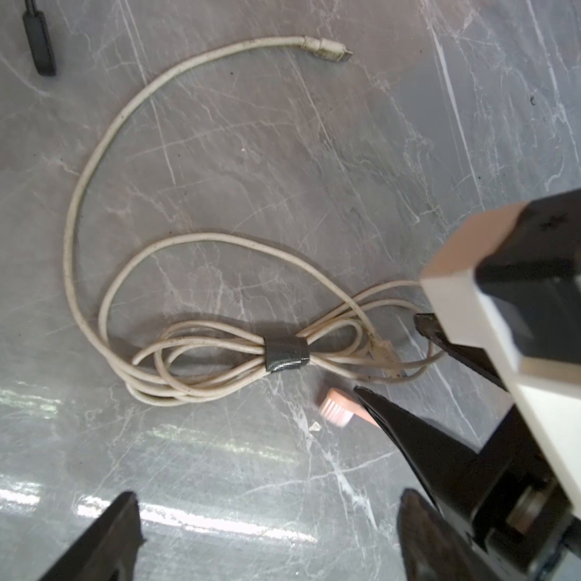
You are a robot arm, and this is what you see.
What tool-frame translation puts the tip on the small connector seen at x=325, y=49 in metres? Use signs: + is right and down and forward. 0.034, -0.124, 0.201
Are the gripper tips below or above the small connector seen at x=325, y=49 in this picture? below
